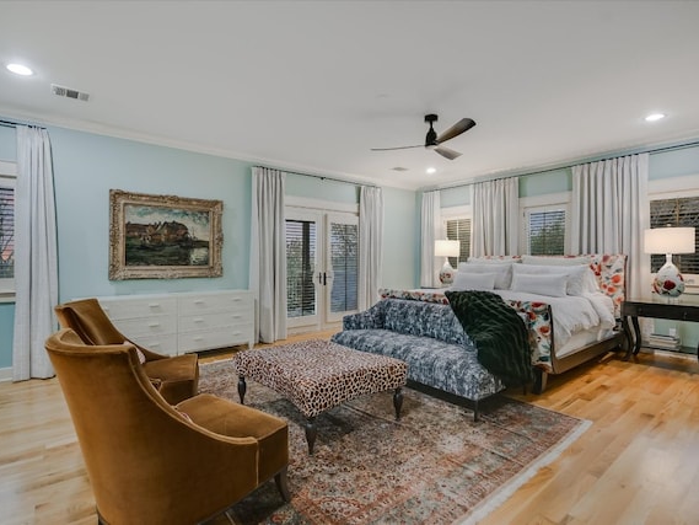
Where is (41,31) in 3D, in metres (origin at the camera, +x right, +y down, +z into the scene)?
(-1.98, -1.48, 2.36)

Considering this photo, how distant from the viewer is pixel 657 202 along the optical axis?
457 centimetres

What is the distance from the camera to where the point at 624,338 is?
4.63 m

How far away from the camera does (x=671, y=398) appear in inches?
127

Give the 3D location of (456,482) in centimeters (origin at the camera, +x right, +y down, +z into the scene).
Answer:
(58, 119, 201)

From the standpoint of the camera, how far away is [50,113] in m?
3.69

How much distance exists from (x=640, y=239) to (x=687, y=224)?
0.47m

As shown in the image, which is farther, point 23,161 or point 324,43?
point 23,161

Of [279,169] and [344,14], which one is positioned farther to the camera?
[279,169]

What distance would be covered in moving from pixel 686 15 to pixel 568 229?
3.44 metres

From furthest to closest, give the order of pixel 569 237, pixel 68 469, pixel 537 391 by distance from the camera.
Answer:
1. pixel 569 237
2. pixel 537 391
3. pixel 68 469

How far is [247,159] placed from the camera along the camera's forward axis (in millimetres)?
5186

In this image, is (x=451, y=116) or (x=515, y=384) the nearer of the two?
(x=515, y=384)

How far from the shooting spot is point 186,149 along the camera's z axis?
469cm

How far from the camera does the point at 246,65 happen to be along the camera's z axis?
2797 mm

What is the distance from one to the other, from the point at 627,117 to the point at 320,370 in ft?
13.1

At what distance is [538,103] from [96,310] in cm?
414

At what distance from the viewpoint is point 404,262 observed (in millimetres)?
7323

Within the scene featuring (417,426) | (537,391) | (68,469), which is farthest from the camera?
(537,391)

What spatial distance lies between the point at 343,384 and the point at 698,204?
4717 mm

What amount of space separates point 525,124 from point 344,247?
10.8 ft

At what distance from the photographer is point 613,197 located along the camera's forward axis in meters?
4.77

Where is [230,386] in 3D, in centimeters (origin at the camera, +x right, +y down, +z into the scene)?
(-113, 117, 348)
